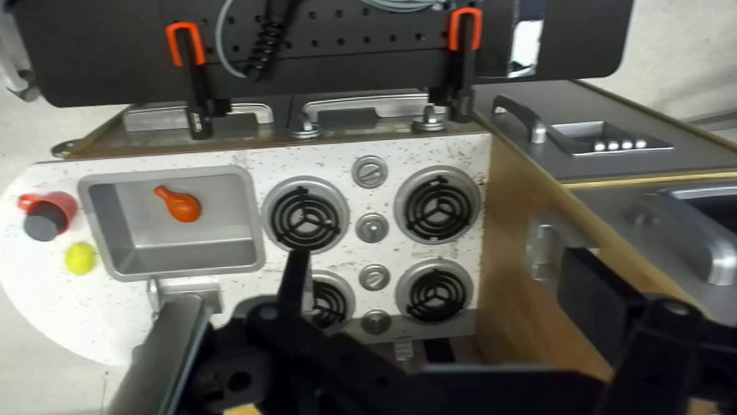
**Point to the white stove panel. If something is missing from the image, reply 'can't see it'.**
(374, 253)

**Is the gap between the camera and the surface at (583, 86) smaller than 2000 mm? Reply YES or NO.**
YES

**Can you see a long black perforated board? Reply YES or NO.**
YES

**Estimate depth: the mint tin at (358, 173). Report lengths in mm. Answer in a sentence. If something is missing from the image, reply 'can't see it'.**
can't see it

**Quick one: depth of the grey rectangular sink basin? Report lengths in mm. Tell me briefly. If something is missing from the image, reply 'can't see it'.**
Looks like 771 mm.

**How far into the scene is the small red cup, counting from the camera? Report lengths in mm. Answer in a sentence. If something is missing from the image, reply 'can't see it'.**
It's 641 mm away.

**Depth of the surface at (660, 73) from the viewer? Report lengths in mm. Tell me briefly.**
About 1245 mm from the camera.

